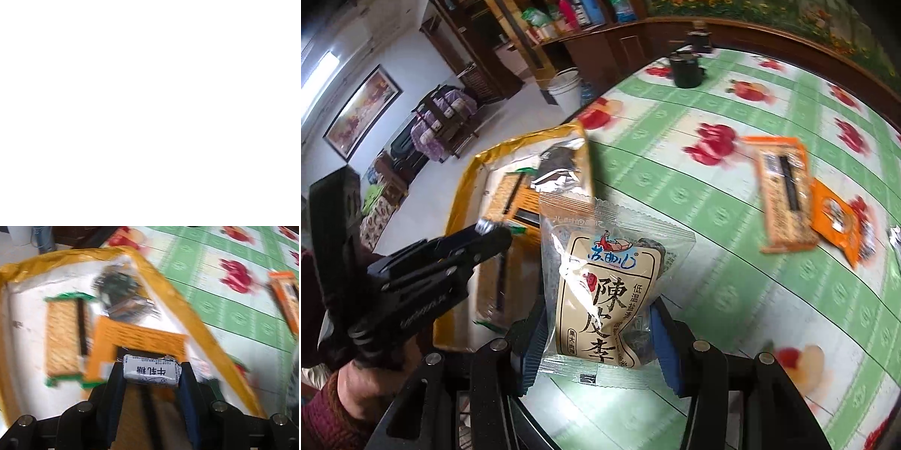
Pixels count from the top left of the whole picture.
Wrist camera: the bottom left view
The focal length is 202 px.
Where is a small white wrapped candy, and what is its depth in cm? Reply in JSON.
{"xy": [152, 373], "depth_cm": 10.9}
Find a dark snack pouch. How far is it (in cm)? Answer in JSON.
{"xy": [118, 288], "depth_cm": 23.0}
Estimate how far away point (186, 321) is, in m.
0.219
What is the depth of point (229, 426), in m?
0.066
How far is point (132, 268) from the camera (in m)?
0.266
